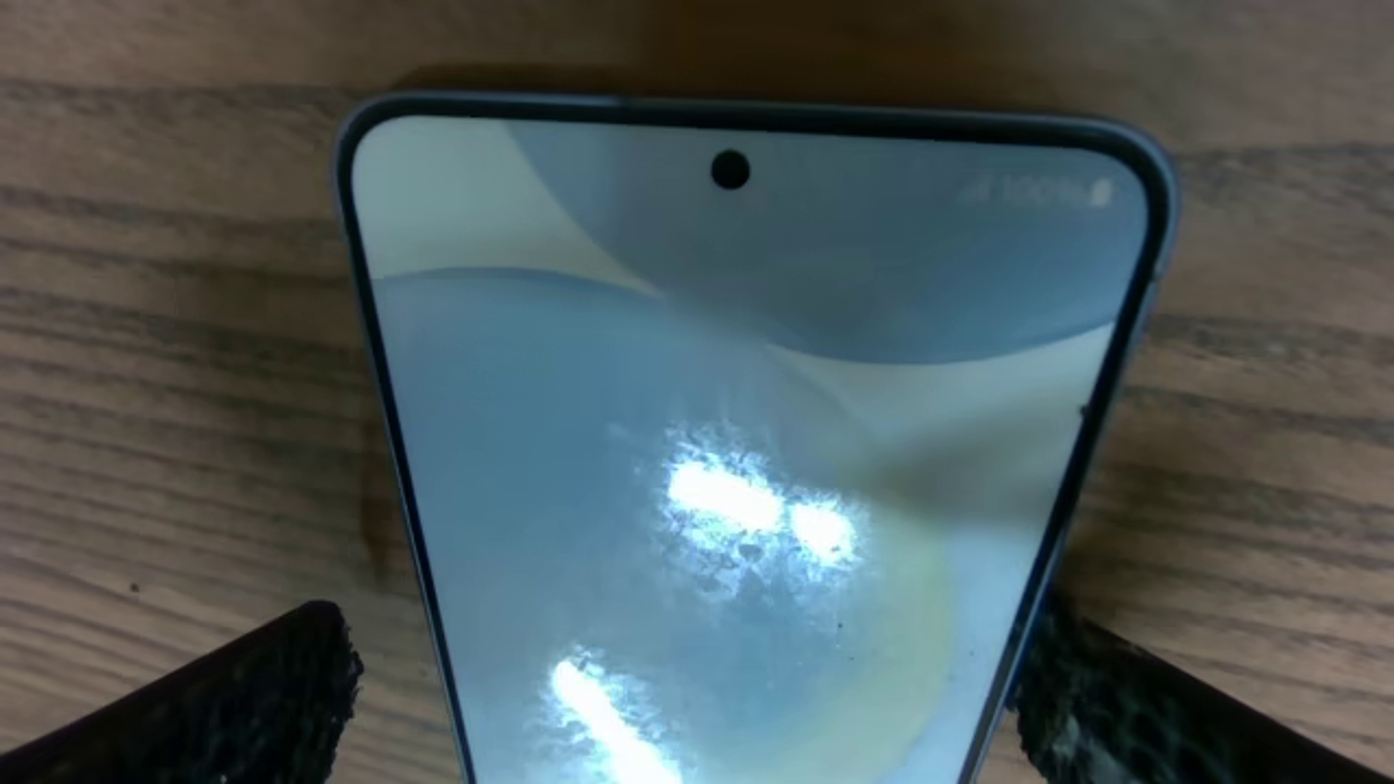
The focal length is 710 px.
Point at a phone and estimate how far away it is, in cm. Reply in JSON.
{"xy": [752, 323], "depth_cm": 6.7}
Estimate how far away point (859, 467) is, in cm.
7.3
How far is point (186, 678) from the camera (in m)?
0.070
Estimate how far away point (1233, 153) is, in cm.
6.4
